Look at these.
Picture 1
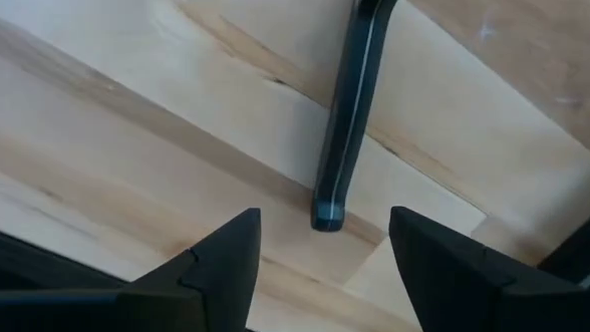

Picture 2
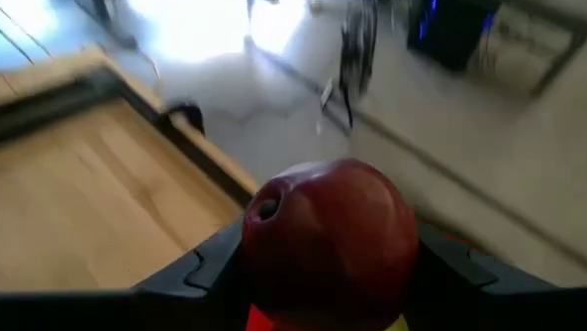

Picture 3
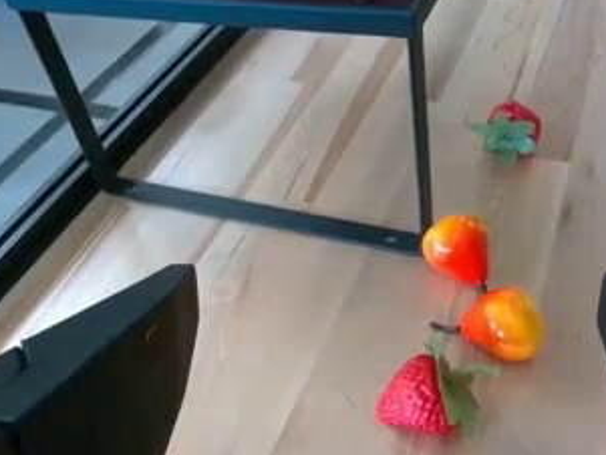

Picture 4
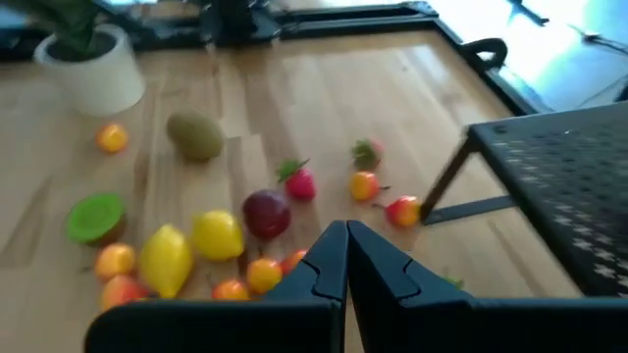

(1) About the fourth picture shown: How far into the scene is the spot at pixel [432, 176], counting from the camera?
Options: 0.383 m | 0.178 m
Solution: 0.383 m
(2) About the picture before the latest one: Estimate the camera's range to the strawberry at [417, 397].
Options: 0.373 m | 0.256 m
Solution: 0.256 m
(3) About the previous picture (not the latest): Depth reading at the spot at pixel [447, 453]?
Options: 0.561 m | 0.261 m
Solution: 0.261 m
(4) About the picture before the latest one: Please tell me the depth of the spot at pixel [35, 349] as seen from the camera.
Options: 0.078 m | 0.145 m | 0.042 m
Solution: 0.078 m
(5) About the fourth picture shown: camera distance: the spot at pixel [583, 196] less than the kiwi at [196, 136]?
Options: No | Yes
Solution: Yes
